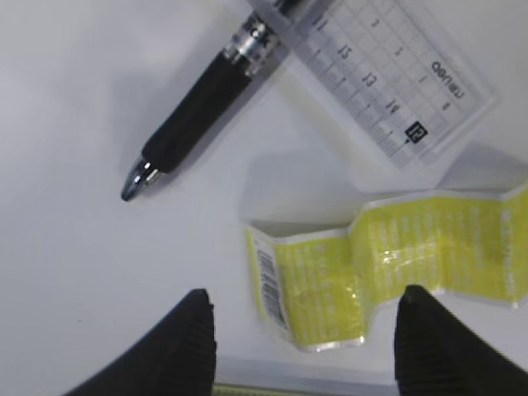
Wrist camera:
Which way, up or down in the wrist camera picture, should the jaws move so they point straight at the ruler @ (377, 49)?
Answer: Up, as the camera sees it.
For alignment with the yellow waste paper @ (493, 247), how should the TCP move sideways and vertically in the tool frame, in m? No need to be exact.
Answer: 0.06 meters to the right and 0.00 meters up.
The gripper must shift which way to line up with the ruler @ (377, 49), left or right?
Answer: Looks like right.
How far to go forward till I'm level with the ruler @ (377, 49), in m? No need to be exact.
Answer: Approx. 0.03 meters.
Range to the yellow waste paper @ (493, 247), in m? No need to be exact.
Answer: That's 0.14 meters.
